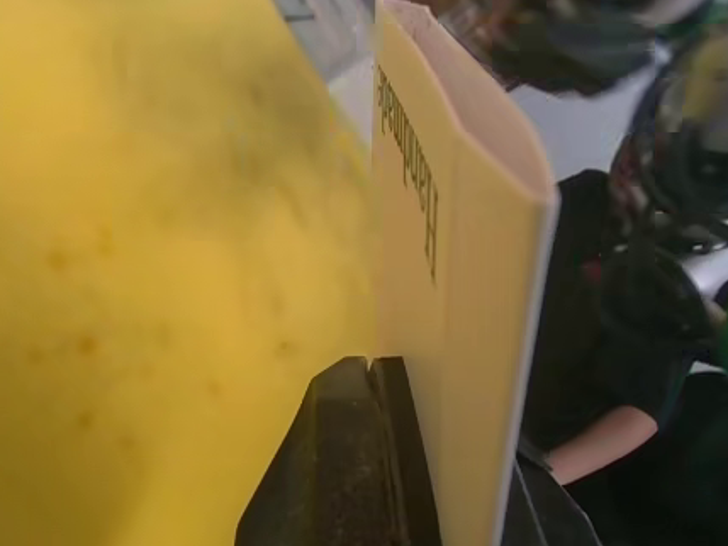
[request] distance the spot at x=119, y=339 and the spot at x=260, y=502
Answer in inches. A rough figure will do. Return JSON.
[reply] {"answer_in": 5}
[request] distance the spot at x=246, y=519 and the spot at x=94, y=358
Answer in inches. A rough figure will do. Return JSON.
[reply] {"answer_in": 5}
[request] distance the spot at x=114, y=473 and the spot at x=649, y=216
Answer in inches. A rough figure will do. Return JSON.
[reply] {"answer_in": 12}
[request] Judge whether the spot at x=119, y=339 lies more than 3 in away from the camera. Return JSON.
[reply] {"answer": true}
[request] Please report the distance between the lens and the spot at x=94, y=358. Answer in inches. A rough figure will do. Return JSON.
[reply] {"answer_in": 7}
